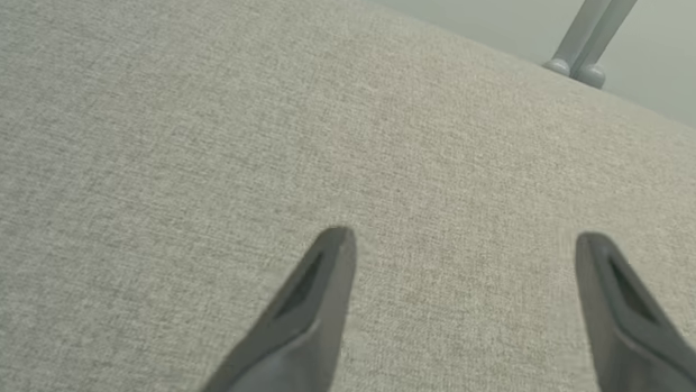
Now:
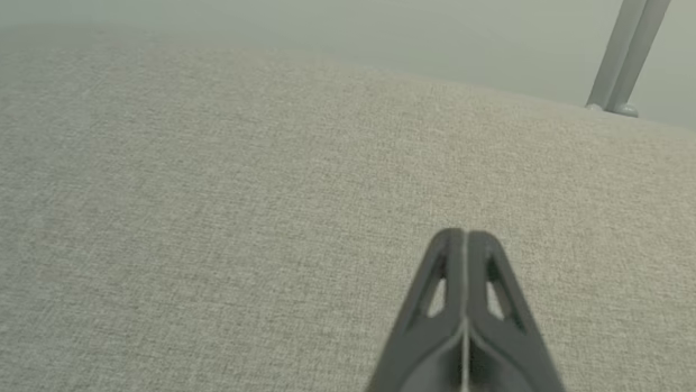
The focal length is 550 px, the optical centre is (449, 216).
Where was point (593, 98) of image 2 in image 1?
[559, 53]
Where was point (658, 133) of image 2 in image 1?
[636, 122]
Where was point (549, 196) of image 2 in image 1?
[501, 204]
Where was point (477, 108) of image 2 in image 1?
[427, 59]
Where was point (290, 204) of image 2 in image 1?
[124, 186]
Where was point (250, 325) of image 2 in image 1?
out of view
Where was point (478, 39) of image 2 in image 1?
out of view
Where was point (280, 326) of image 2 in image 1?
out of view
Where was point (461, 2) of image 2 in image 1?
out of view
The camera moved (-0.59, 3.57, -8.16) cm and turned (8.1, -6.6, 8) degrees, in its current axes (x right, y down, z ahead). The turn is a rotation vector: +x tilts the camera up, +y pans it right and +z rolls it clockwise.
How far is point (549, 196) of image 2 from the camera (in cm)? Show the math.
Same point in image 1: (501, 204)
Lens distortion: small
Without the rotation = (501, 204) rotated by (-8.1, 6.6, -8) degrees = (570, 271)
Shift in y = 271 − 196 = 75 px
Pixels from centre = 271 − 216 = 55 px
Depth = (focal length × move down − pixels from centre × move ahead) / shift = (550 × 3.57 − 55 × (-8.16)) / 75 = (1963.5 − (-448.8)) / 75 = 2412.3 / 75 = 32.2 cm
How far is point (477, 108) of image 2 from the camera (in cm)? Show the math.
Same point in image 1: (427, 59)
Lens distortion: small
Without the rotation = (427, 59) rotated by (-8.1, 6.6, -8) degrees = (474, 140)
Shift in y = 140 − 108 = 32 px
Pixels from centre = 140 − 216 = -76 px
Depth = (focal length × move down − pixels from centre × move ahead) / shift = (550 × 3.57 − (-76) × (-8.16)) / 32 = (1963.5 − 620.16) / 32 = 1343.34 / 32 = 42.0 cm
